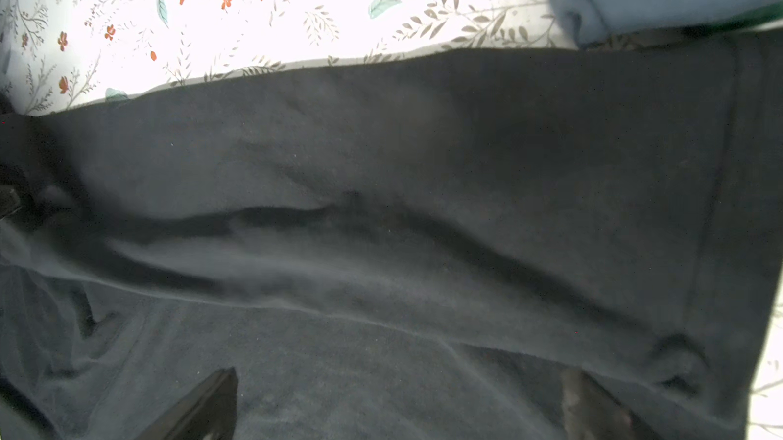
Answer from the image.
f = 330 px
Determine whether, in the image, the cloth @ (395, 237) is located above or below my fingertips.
The cloth @ (395, 237) appears above the fingertips in the image.

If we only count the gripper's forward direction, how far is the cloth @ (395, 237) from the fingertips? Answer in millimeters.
Around 84 mm forward.

